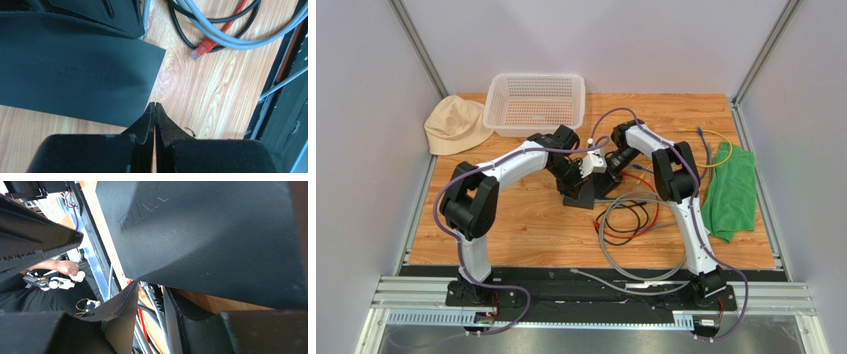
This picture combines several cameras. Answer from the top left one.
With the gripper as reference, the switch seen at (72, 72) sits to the left.
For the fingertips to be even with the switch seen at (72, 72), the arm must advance 3 centimeters.
